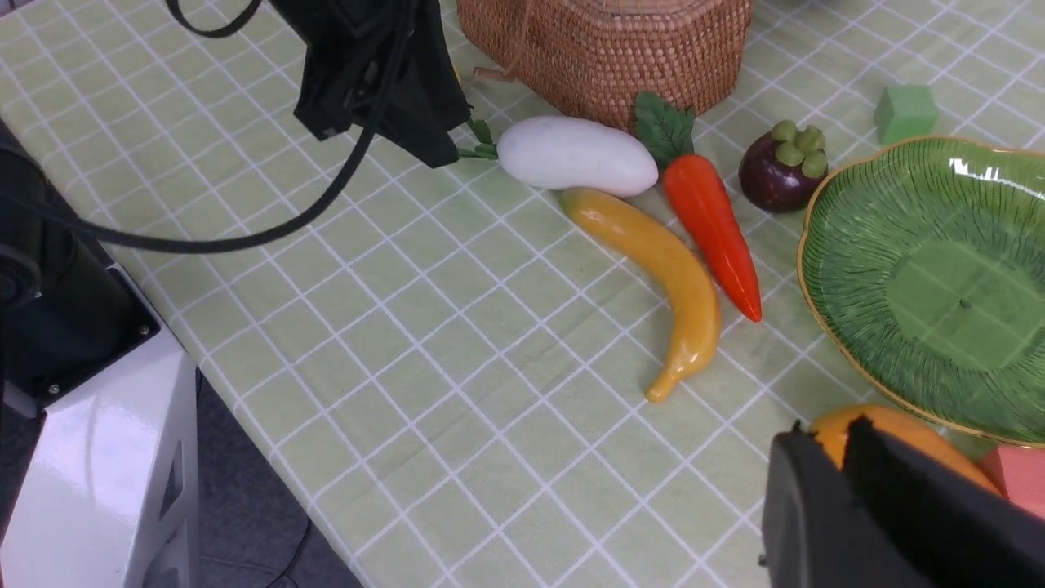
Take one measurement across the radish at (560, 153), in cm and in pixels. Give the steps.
Actual size ≈ 5.6 cm
Edges: (556, 190), (565, 117)
Apparent size = √((565 - 556)² + (190 - 117)²) = 74 px
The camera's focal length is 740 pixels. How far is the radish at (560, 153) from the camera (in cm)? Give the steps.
Distance from the camera = focal length · actual size / apparent size = 740 · 5.6 / 74 = 56.0 cm
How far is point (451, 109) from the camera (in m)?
0.446
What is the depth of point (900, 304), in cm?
53.8
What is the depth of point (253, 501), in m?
1.304
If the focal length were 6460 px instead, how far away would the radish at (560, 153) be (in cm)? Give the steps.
Distance from the camera = focal length · actual size / apparent size = 6460 · 5.6 / 74 = 488.9 cm
